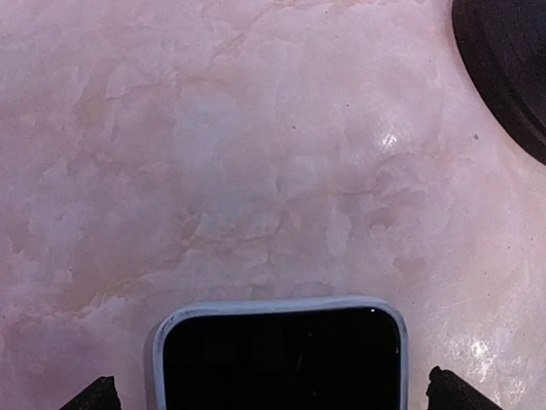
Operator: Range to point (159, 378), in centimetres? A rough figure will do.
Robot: 9
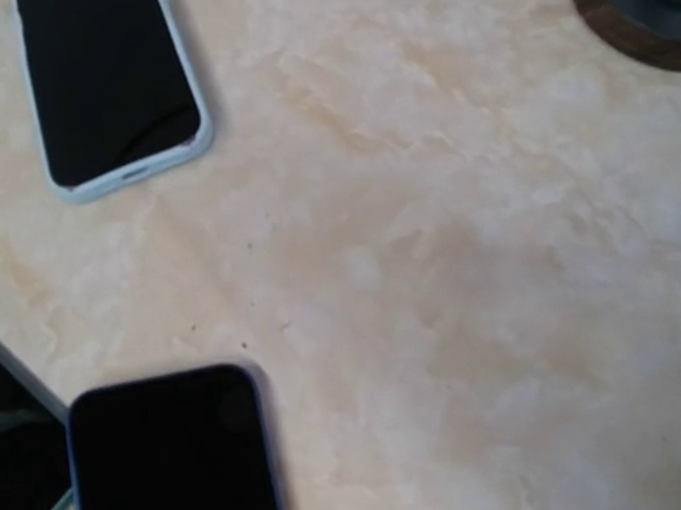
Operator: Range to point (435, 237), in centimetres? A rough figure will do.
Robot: 28
